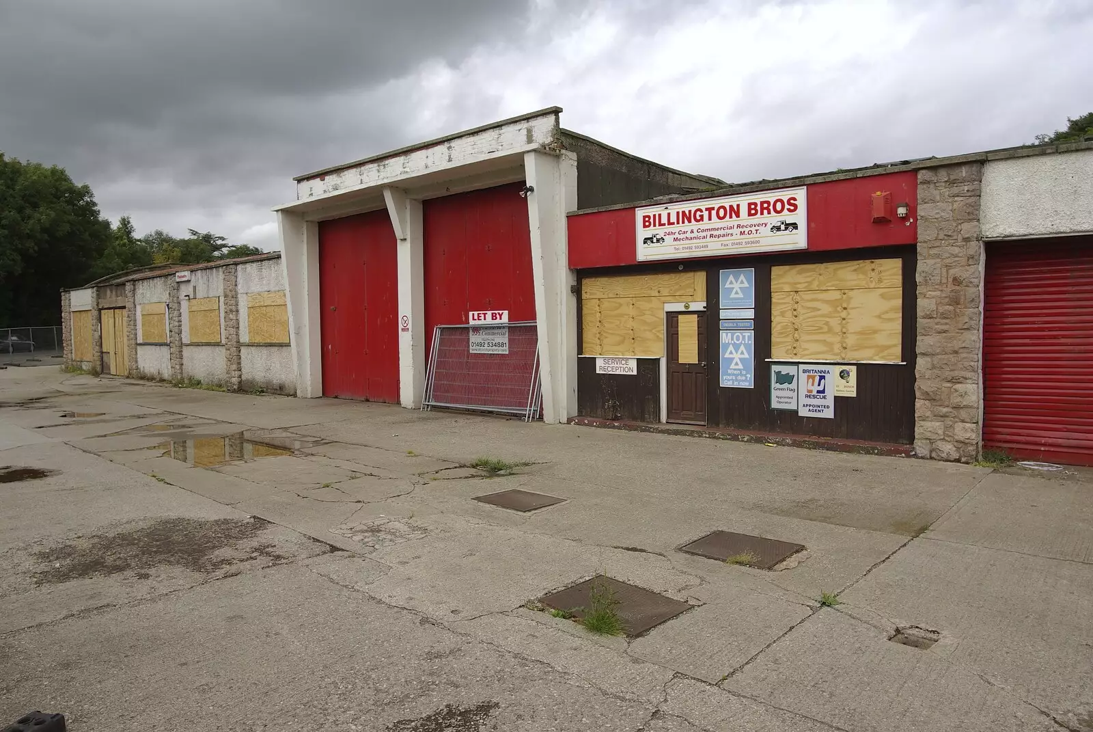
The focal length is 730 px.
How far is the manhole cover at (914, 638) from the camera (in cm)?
430.7
